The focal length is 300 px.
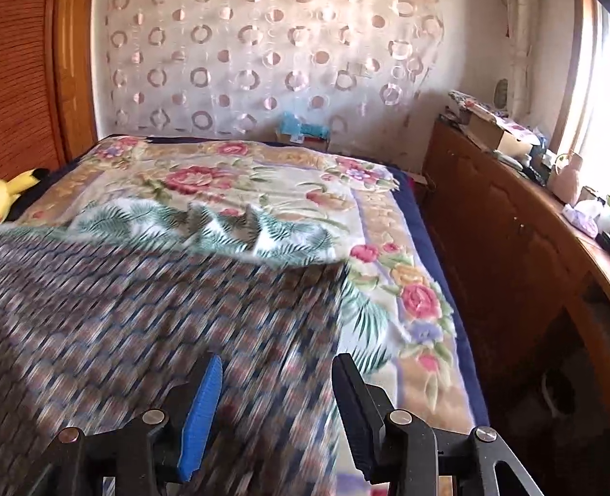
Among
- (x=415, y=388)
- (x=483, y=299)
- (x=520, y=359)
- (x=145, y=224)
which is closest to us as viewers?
(x=415, y=388)

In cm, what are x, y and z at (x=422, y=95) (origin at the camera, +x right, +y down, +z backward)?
(76.7, -99.4, -163.6)

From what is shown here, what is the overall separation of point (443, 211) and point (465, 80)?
96.5 cm

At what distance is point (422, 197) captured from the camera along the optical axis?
1.822 metres

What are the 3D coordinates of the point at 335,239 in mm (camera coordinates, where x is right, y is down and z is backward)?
(77, -23, -763)

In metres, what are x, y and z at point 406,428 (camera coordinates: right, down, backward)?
(0.029, 0.048, -0.067)

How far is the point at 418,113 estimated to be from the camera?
67.49 inches

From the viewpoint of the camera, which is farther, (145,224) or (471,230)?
(471,230)

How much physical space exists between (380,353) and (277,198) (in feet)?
1.930

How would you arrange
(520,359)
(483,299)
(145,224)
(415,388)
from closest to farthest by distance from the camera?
(415,388) → (145,224) → (520,359) → (483,299)

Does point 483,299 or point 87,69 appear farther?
point 87,69

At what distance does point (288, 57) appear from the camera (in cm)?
156.5

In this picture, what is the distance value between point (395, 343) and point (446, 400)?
147 mm

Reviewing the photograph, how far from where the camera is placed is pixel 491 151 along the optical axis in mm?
1174

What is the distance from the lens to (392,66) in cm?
153.7

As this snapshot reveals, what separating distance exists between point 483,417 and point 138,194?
1.063m

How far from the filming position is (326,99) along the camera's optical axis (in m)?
1.716

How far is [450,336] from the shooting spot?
1.825 feet

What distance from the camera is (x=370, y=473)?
6.0cm

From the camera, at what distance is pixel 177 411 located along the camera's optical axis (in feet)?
0.235

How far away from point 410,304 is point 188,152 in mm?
1048

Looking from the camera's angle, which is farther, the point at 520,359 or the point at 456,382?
the point at 520,359

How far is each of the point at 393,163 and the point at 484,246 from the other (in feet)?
3.092
